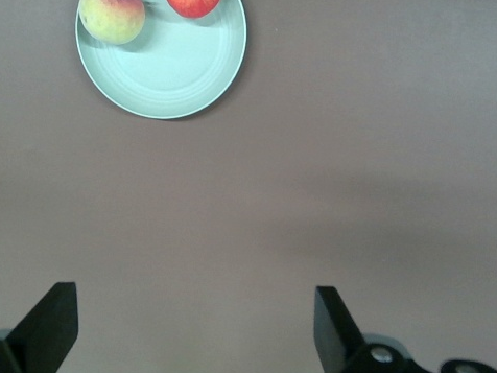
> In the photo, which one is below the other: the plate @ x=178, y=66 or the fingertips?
The fingertips
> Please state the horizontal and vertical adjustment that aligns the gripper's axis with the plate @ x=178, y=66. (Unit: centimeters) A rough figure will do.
Left 5 cm, up 12 cm
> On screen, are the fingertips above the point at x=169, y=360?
Yes
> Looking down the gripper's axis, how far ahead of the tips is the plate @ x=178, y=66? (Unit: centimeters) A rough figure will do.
41 cm
